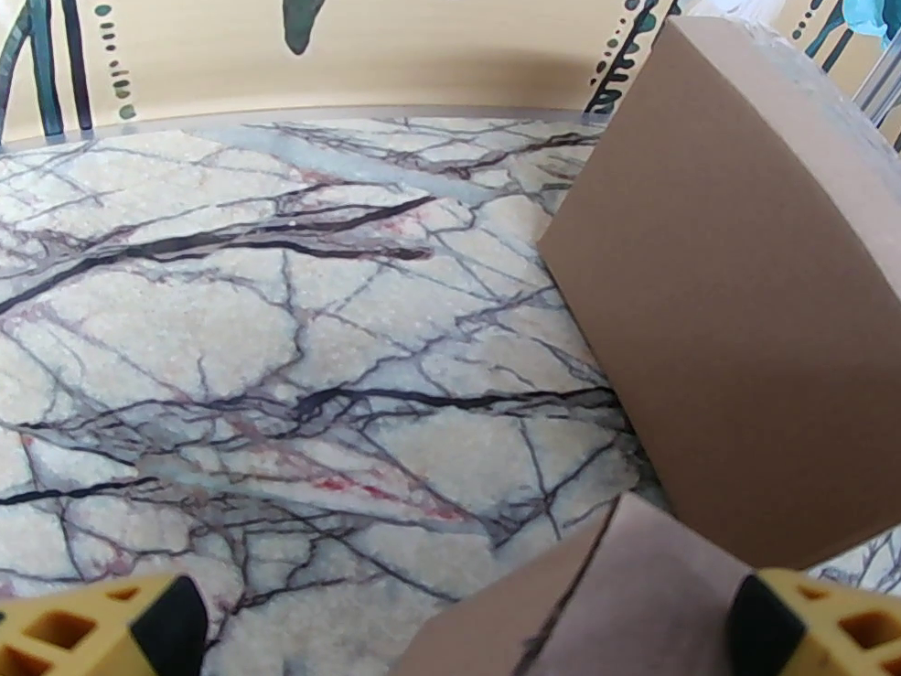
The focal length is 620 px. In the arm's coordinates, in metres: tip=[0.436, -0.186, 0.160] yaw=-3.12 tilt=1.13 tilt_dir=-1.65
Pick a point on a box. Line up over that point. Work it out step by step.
Box: pixel (812, 364)
Spot straight below the gripper: (355, 661)
Gap right in the picture ≈ 0.151 m
Gap up in the picture ≈ 0.085 m
Picture right, in the arm's axes = (cos(yaw), sin(yaw)) = (cos(-3.12), sin(-3.12)) = (-1.000, -0.022)
Picture up, in the arm's axes = (-sin(yaw), cos(yaw)) = (0.022, -1.000)
Move = gap right * picture right + gap up * picture up = 0.151 * (-1.000, -0.022) + 0.085 * (0.022, -1.000) = (-0.149, -0.088) m
Target = tip + move = (0.436, -0.186) + (-0.149, -0.088) = (0.287, -0.274) m
Length of the move = sqrt((-0.149)^2 + (-0.088)^2) = 0.173 m
Already lined up (within 0.02 m)? 0.173 >= 0.02, so no
